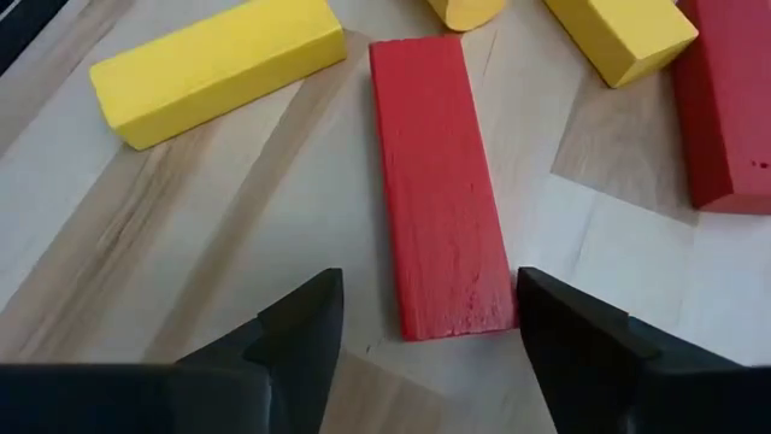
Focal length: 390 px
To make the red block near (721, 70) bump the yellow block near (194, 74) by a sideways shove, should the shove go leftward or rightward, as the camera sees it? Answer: leftward
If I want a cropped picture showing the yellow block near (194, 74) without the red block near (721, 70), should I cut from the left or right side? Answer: right
